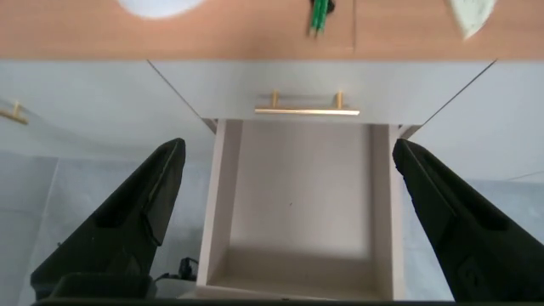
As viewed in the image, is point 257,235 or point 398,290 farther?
point 257,235

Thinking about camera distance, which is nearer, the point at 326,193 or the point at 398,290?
the point at 398,290

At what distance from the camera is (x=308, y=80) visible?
0.38m

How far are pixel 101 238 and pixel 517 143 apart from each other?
0.81 metres

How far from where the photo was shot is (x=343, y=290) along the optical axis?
0.58 m

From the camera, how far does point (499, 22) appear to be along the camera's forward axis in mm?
291

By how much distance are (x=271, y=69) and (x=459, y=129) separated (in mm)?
424

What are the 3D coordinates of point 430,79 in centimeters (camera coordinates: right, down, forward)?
(20.9, -9.6, 36.2)

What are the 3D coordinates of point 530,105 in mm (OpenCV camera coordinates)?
(415, -74, 440)

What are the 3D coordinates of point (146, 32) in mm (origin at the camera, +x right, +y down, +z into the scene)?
(-147, -142, 328)

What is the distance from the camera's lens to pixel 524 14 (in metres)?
0.29

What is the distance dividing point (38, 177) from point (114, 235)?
133.6cm

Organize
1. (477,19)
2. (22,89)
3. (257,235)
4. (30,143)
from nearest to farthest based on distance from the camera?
(477,19), (22,89), (257,235), (30,143)

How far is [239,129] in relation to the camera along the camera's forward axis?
665 mm

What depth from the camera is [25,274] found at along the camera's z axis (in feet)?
3.49

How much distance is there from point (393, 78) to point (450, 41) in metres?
0.08

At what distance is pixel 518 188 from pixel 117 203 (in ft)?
4.13

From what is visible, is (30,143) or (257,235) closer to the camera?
(257,235)

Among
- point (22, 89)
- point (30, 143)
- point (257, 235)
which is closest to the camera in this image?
point (22, 89)

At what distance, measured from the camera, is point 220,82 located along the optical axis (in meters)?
0.40

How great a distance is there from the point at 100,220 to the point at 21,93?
567 mm

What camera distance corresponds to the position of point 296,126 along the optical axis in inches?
27.77

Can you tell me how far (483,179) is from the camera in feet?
3.19
